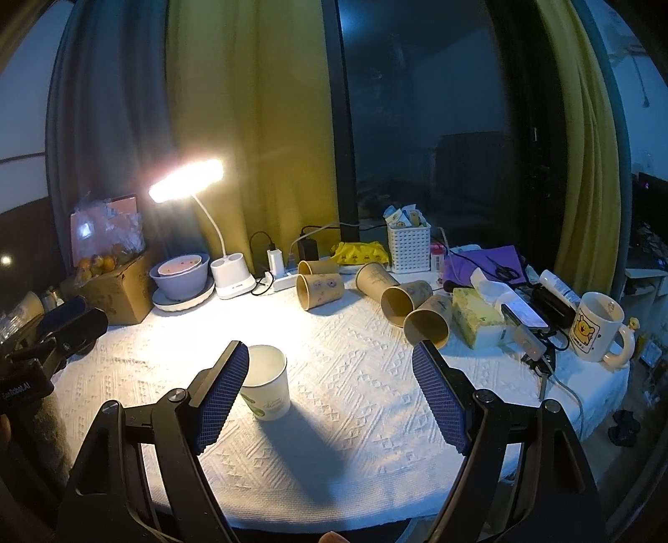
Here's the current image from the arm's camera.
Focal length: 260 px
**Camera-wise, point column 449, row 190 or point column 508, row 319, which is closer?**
point column 508, row 319

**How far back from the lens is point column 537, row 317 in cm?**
about 33.2 centimetres

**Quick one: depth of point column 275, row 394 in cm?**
about 25.7 centimetres

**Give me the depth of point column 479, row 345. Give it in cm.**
about 33.8 centimetres

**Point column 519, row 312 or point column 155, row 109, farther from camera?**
point column 155, row 109

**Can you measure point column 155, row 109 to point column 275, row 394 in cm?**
about 71.4 centimetres

